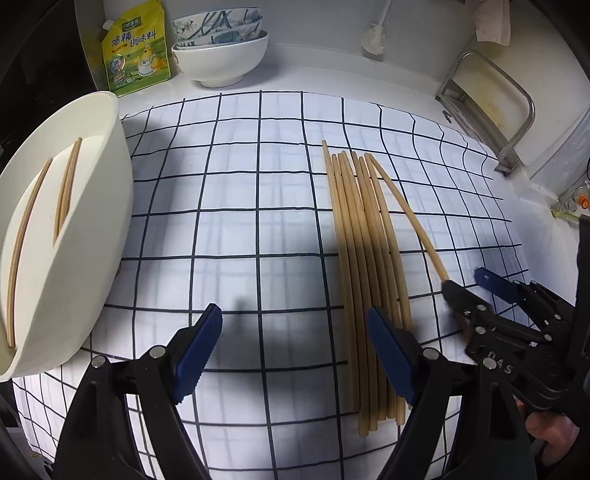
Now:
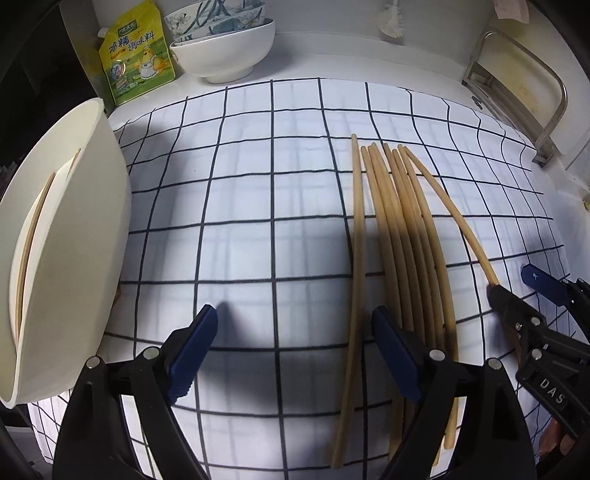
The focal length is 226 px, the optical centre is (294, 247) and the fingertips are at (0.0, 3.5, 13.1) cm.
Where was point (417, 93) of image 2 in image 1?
[387, 108]
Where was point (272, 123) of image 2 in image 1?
[259, 129]
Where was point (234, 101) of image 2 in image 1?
[226, 107]
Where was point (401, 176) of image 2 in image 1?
[364, 179]
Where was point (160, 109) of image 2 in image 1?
[158, 107]
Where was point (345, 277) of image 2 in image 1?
[315, 256]
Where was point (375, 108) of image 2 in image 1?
[348, 120]
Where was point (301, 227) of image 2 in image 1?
[280, 216]
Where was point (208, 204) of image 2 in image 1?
[203, 194]
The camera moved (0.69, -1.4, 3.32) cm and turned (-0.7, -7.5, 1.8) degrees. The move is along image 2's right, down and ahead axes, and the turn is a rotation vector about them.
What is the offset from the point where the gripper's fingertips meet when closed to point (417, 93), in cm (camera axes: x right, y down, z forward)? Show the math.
Same point in image 1: (387, 108)
Lens distortion: too large to triangulate
Depth by eye ≈ 17.0 cm
Right of the camera ≈ 12.9 cm
Down from the camera ≈ -16.2 cm
Offset = (right, down, depth) − fingertips = (12.9, -16.2, 17.0) − (0.0, 3.5, 13.1) = (12.9, -19.7, 3.9) cm
Between the fingers? no
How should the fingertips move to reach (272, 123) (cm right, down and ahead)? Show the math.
Same point in image 1: (259, 129)
Lens distortion: too large to triangulate
Depth by eye ≈ 17.9 cm
Right of the camera ≈ -2.0 cm
Down from the camera ≈ -11.0 cm
Offset = (right, down, depth) − fingertips = (-2.0, -11.0, 17.9) − (0.0, 3.5, 13.1) = (-2.0, -14.5, 4.8) cm
Between the fingers? no
